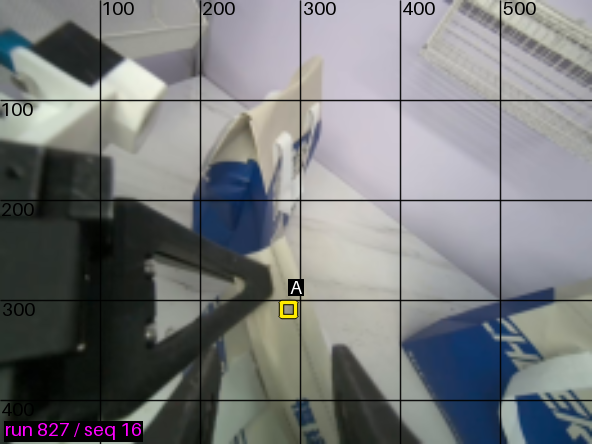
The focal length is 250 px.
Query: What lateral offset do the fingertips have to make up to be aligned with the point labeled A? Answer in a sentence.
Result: Seen from the wrist camera, the point labeled A is offset from the fingertips by 7 millimeters right.
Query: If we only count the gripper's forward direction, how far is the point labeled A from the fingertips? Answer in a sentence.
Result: The approach depth from the fingertips to the point labeled A is about 32 millimeters.
